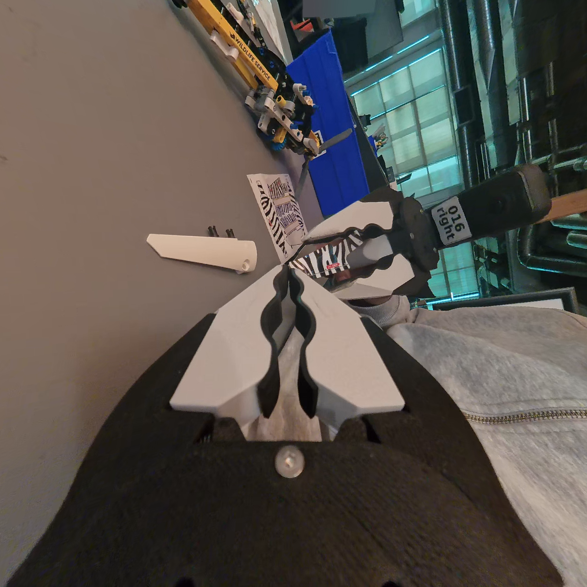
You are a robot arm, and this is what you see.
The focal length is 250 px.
Please tell me the depth of the partly built lego model at x=276, y=105 as seen from the camera.
=> The scene depth at the partly built lego model at x=276, y=105 is 27.0 centimetres.
How far back from the lens is the white panel at x=203, y=251?
=> Seen from the camera, the white panel at x=203, y=251 lies at a depth of 15.7 centimetres.
Which one is closer to the lens, the spot at pixel x=56, y=1 or the sticker sheet at x=279, y=212, in this image?
=> Comparing how far the spot at pixel x=56, y=1 and the sticker sheet at x=279, y=212 are from the camera, the nearer is the spot at pixel x=56, y=1.
Please determine how far apart the spot at pixel x=121, y=199 and the white panel at x=203, y=251 are.
=> From the spot at pixel x=121, y=199 to the white panel at x=203, y=251 it is 4.9 centimetres.
Depth estimate for the grey table at x=95, y=159, please.
=> The scene depth at the grey table at x=95, y=159 is 11.4 centimetres.
Can you tell how far the spot at pixel x=273, y=584 is from the camera?
=> Looking through the camera, the spot at pixel x=273, y=584 is about 3.7 centimetres away.
Can you tell if the spot at pixel x=538, y=35 is more than 200 centimetres away from the camera? Write 1 for yes and 0 for no.
=> 1
